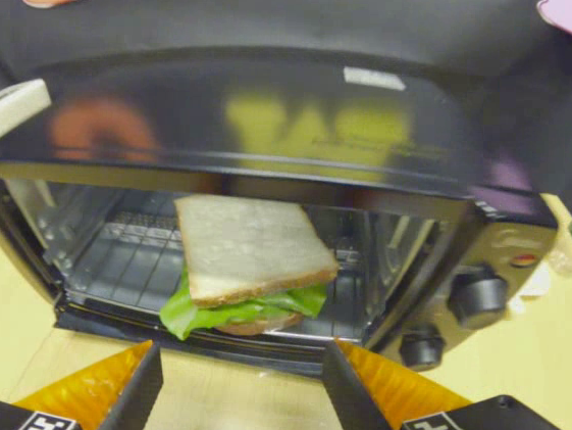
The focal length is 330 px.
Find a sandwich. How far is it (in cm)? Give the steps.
Position in the image: (259, 258)
Endpoints: (185, 266), (330, 281)
Size in pixels = √((330 − 185)² + (281 − 266)²) = 146 px
Physical size ≈ 10.4 cm
Distance = focal length × physical size / size in pixels = 330 × 10.4 / 146 = 23.5 cm
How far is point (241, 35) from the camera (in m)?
0.464
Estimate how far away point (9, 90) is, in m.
0.445
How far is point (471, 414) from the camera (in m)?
0.062
